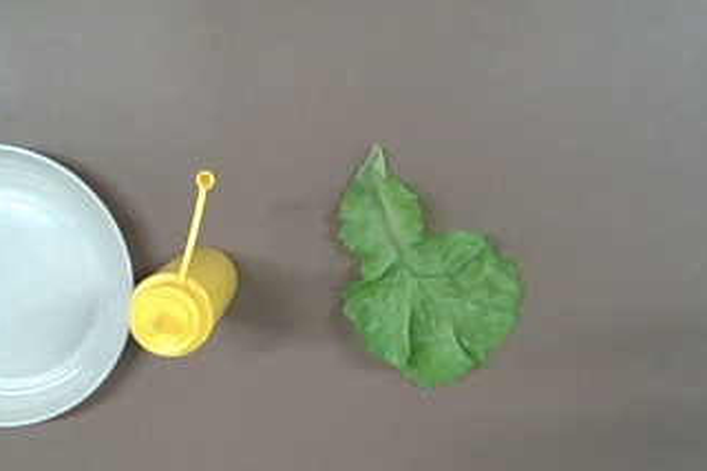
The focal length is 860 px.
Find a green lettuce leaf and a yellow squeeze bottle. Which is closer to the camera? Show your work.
Green lettuce leaf: at (434, 304), depth: about 60.3 cm
Yellow squeeze bottle: at (177, 304), depth: about 45.8 cm
Comparison: 45.8 < 60.3
Closer: yellow squeeze bottle
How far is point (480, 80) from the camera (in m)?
0.586
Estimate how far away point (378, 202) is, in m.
0.593
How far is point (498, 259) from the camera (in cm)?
60.1
